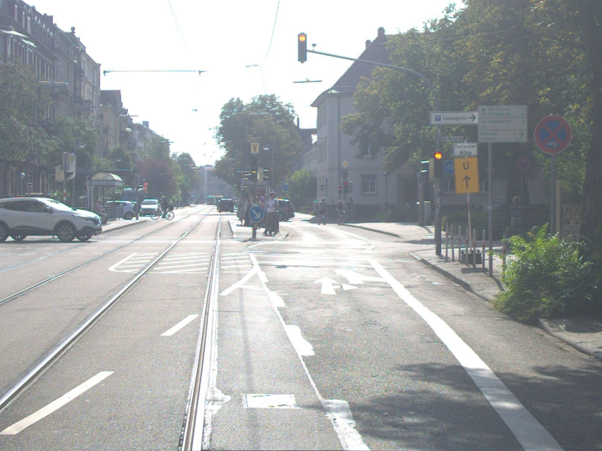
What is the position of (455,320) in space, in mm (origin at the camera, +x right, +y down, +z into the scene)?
(2119, 1295, 17737)

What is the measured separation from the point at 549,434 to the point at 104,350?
557 centimetres

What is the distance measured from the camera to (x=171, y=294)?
20400mm

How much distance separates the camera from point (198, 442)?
8364mm

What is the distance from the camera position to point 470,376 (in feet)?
38.2

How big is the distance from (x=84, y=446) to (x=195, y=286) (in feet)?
47.2

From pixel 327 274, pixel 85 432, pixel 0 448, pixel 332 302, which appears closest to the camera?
pixel 0 448

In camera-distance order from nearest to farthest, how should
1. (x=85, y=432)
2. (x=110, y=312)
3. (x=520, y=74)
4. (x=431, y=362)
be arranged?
1. (x=85, y=432)
2. (x=431, y=362)
3. (x=110, y=312)
4. (x=520, y=74)

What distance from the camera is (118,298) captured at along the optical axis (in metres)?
19.6

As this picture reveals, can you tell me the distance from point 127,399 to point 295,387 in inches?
57.4

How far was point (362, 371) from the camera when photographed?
1183 cm

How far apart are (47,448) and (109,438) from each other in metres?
0.43

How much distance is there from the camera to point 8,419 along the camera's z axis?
891 cm

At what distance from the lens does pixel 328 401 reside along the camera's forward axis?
32.5 feet

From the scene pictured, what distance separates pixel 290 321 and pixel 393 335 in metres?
1.76

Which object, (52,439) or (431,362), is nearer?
(52,439)

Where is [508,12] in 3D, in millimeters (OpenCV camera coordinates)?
(8842, -8991, 54978)

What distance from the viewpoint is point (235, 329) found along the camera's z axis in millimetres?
15093

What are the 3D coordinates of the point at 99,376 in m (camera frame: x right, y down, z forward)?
(-1.73, 1.29, 11.05)

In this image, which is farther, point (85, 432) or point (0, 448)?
point (85, 432)

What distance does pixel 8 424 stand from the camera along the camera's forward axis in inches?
343

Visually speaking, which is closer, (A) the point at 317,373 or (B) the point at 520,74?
(A) the point at 317,373

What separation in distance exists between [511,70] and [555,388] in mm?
38058
